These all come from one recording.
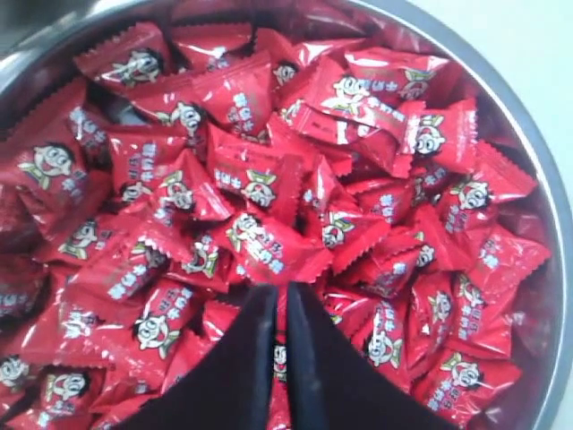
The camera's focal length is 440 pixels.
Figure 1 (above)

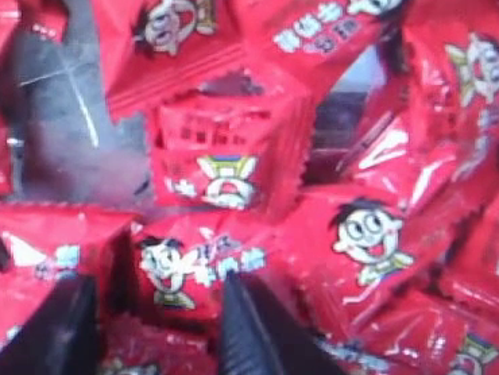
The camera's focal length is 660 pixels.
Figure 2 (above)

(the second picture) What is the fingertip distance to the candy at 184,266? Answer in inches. About 0.6 inches straight-line.
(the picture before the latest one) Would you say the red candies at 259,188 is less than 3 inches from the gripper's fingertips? Yep.
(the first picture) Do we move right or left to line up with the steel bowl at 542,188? Pretty sure it's right.
